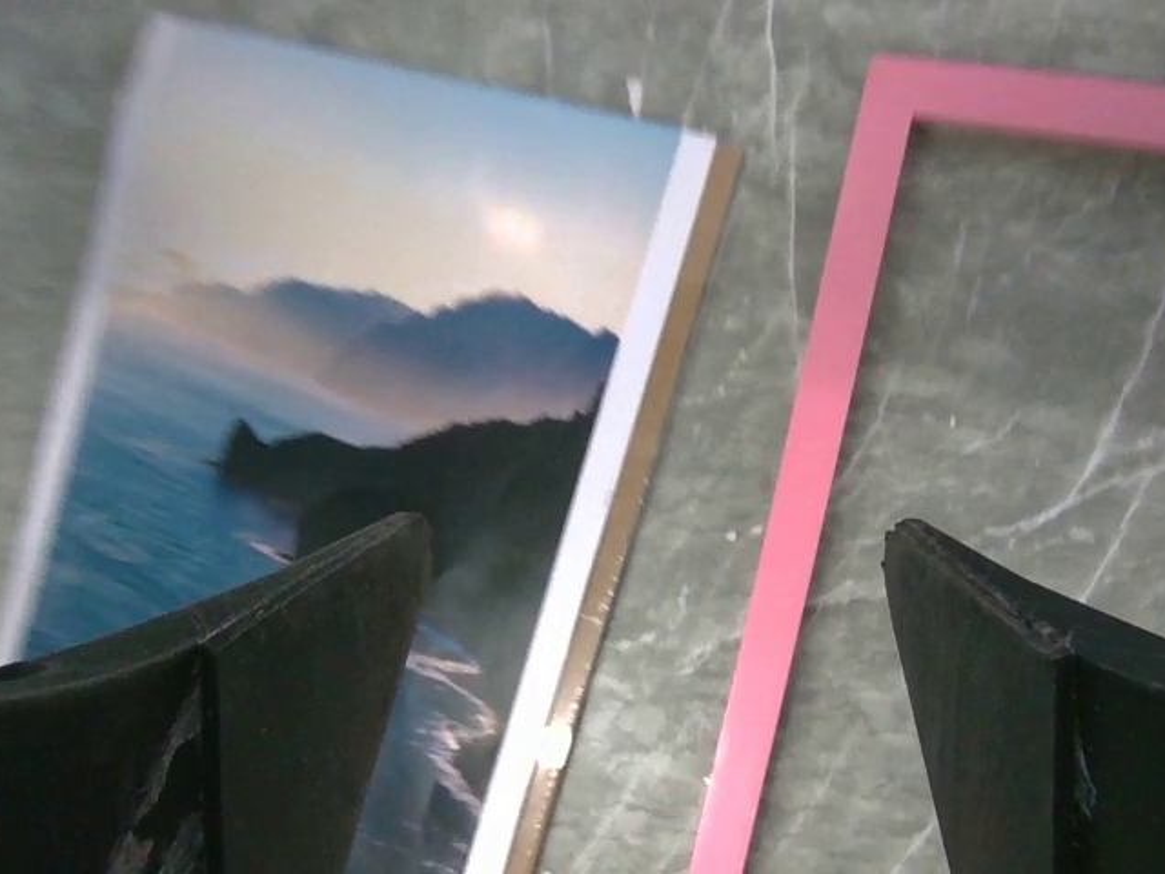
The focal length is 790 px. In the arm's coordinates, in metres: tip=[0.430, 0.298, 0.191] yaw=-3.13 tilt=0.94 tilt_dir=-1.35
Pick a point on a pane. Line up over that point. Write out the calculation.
Pane: pixel (1151, 410)
Spot straight below the gripper: (785, 500)
Offset right in the picture ≈ 0.131 m
Offset up in the picture ≈ 0.033 m
Picture right, in the arm's axes = (cos(yaw), sin(yaw)) = (cos(-3.13), sin(-3.13)) = (-1.000, -0.012)
Picture up, in the arm's axes = (-sin(yaw), cos(yaw)) = (0.012, -1.000)
Move = offset right × picture right + offset up × picture up = 0.131 × (-1.000, -0.012) + 0.033 × (0.012, -1.000) = (-0.131, -0.035) m
New position = tip + move = (0.430, 0.298) + (-0.131, -0.035) = (0.299, 0.263) m
Distance to move = √((-0.131)² + (-0.035)²) = 0.136 m
Lined up before moving (within 0.02 m)? 0.136 ≥ 0.02, so no
